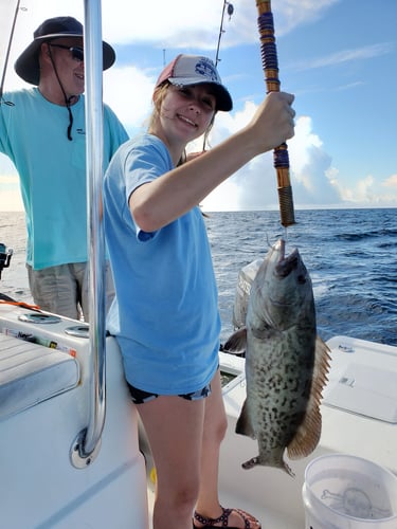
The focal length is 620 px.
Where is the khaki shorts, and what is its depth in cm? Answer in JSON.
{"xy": [66, 289], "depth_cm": 246.2}
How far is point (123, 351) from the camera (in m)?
1.692
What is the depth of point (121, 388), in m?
1.714
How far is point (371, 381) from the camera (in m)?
2.505
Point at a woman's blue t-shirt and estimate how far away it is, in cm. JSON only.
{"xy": [159, 283], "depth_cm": 159.3}
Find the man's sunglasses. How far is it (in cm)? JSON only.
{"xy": [72, 50], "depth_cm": 233.5}
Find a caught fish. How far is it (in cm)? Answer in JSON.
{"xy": [282, 362], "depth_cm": 161.7}
